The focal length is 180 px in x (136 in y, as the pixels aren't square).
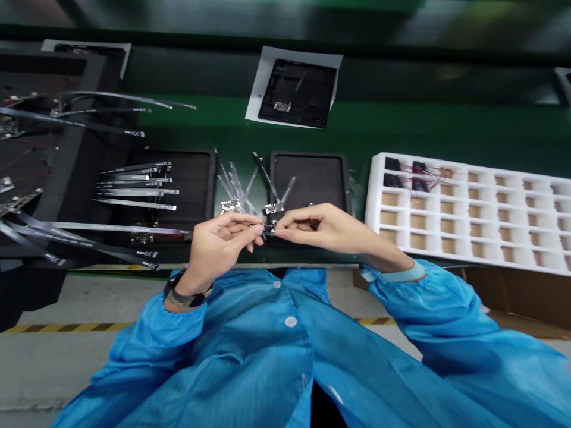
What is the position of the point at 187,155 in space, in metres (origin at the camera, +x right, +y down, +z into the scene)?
(-0.201, -0.158, 0.346)

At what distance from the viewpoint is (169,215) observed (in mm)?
306

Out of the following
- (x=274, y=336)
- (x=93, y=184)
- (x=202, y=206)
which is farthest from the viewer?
(x=202, y=206)

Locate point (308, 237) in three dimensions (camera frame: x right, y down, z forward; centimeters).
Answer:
(2.5, 3.7, 23.2)

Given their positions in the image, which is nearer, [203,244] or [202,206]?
[203,244]

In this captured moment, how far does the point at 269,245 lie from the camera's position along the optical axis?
34.6cm

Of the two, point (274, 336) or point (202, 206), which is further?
point (202, 206)

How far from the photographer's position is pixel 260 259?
13.57 inches

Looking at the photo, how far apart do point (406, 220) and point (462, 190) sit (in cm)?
14.9

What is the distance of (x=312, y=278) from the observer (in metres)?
0.534

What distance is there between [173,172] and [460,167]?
0.584m

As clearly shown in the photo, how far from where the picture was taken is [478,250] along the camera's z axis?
45.1 cm

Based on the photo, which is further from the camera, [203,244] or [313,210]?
[313,210]

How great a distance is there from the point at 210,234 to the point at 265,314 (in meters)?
0.236

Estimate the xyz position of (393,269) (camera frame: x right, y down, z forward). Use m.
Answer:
(0.130, 0.091, 0.262)

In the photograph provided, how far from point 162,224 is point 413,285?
39.2cm

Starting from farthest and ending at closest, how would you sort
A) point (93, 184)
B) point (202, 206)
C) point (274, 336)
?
point (202, 206), point (274, 336), point (93, 184)

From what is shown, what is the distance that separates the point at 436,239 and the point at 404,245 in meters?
0.068

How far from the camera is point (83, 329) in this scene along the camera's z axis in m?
0.859

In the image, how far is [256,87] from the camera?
0.420m

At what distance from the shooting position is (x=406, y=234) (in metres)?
0.391

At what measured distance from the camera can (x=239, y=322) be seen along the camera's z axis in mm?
316

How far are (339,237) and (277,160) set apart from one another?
244 mm
